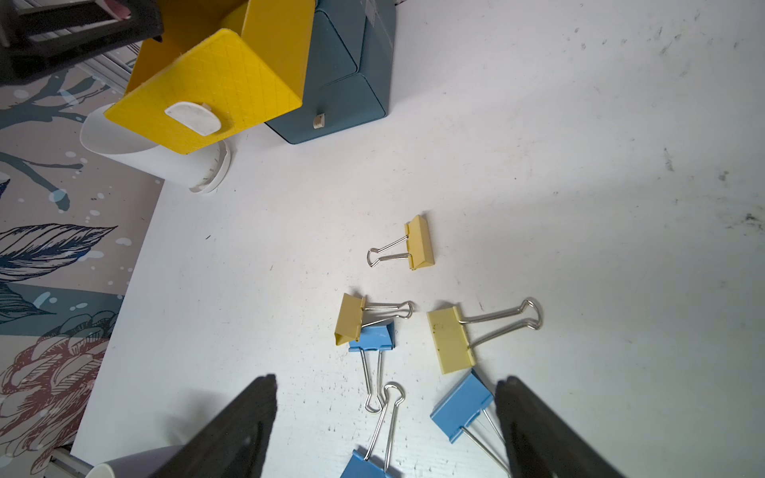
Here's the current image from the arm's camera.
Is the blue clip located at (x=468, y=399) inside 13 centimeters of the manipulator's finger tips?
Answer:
Nope.
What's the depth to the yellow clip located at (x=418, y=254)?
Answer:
28.9 centimeters.
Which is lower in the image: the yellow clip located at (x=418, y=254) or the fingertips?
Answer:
The fingertips.
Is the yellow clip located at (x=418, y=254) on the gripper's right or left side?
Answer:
Right.
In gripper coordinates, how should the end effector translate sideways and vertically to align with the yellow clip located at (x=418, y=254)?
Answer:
Right by 3.6 centimeters, down by 5.7 centimeters.
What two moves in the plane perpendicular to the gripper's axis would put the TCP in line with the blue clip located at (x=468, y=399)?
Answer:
Right by 7.0 centimeters, down by 12.6 centimeters.
